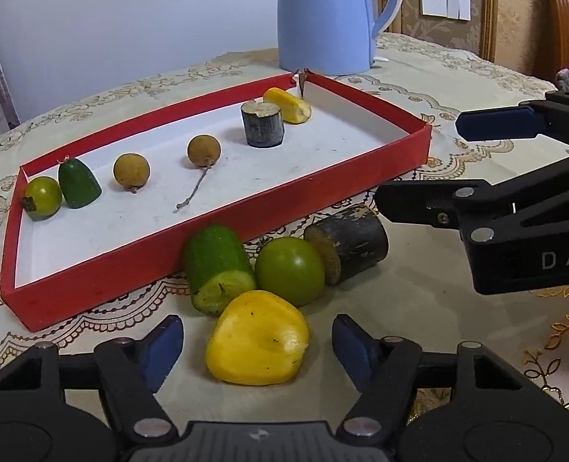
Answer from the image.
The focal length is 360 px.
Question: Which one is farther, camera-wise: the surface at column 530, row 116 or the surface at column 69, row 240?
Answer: the surface at column 69, row 240

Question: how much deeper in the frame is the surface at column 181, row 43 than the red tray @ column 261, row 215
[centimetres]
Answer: around 85.2 cm

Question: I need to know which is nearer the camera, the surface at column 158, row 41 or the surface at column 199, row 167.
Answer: the surface at column 199, row 167

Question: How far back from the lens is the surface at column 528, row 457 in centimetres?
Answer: around 4.4 cm

